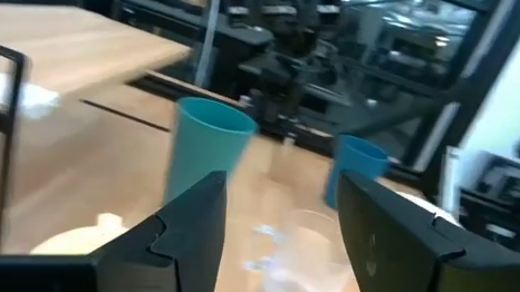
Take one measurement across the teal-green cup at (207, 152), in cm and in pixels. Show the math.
Real size ≈ 7.2 cm
Edges: (171, 148), (240, 157)
Size in the image = √((240 − 171)² + (157 − 148)²) = 70 px
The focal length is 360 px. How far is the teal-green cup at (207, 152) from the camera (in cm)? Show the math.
Distance = focal length × real size / size in the image = 360 × 7.2 / 70 = 37.0 cm
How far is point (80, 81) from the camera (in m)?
0.275
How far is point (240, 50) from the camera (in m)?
1.121
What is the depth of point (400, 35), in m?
3.204
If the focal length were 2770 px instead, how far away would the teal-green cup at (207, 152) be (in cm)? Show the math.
Distance = focal length × real size / size in the image = 2770 × 7.2 / 70 = 284.9 cm
